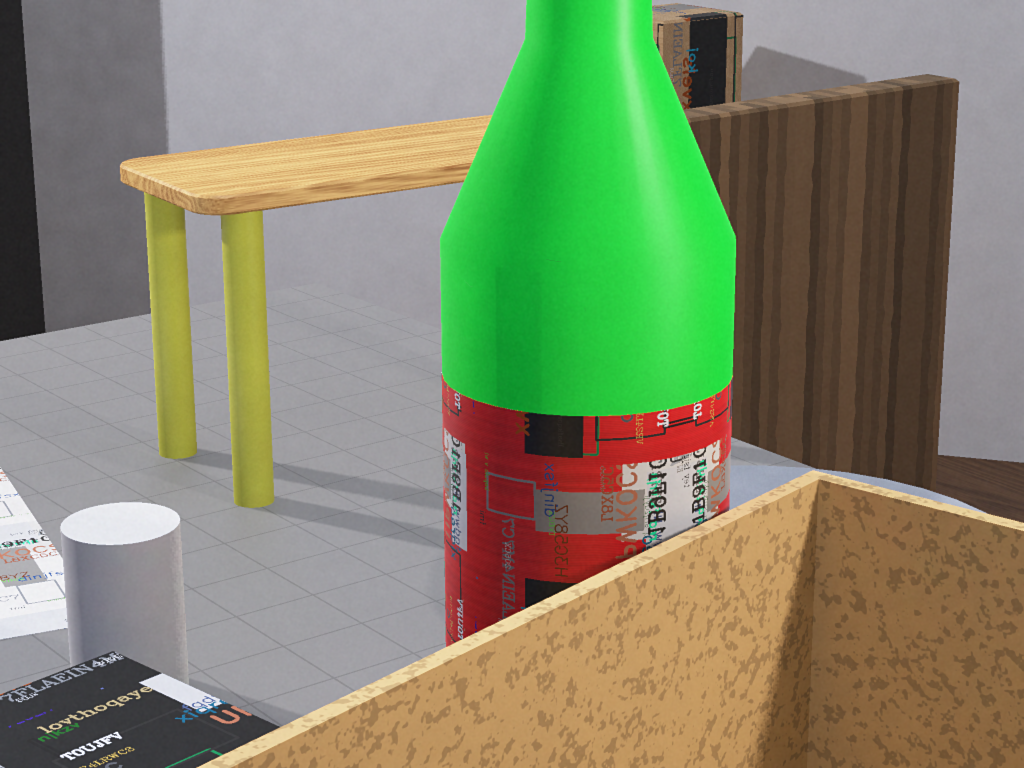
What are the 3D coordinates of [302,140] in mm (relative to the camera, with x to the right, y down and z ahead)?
(-94, -109, 953)

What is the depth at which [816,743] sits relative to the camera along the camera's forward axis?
23.09 inches

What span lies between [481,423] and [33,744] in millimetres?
167

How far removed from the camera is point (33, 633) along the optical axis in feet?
2.510

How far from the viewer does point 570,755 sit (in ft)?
1.640

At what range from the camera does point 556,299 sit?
514 mm

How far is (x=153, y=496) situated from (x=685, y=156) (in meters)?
0.435

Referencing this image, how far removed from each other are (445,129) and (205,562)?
254 millimetres

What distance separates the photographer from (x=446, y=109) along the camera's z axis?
12.654ft

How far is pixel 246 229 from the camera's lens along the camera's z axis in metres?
0.852

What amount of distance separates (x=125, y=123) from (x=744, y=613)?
3.644 metres

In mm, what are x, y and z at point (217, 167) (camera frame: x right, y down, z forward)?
(-124, -91, 896)

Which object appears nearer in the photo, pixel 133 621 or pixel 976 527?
pixel 976 527

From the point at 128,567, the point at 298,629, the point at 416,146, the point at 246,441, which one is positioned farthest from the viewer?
the point at 416,146

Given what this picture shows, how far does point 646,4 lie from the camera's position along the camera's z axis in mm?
522

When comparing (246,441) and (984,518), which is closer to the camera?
(984,518)

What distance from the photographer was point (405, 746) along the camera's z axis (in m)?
0.452

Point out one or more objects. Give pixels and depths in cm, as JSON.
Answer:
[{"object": "cylinder", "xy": [126, 586], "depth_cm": 68.7}]
